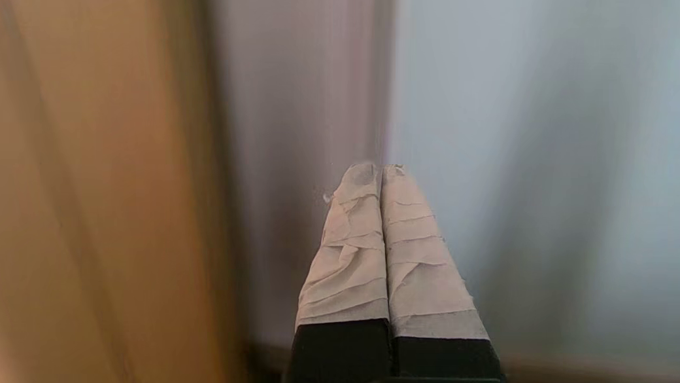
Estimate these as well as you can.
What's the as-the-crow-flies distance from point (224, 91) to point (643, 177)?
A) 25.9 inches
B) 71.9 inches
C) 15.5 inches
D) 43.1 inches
A)
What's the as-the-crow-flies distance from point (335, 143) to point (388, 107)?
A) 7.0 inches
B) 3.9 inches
B)
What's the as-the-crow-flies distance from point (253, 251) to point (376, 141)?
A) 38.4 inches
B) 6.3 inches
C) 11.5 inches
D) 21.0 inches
C)
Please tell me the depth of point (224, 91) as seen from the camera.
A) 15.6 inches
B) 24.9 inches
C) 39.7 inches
B)
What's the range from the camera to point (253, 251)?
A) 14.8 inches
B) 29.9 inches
B)
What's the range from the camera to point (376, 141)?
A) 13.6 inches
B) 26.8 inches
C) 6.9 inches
B)
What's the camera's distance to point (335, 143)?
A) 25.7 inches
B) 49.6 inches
A)
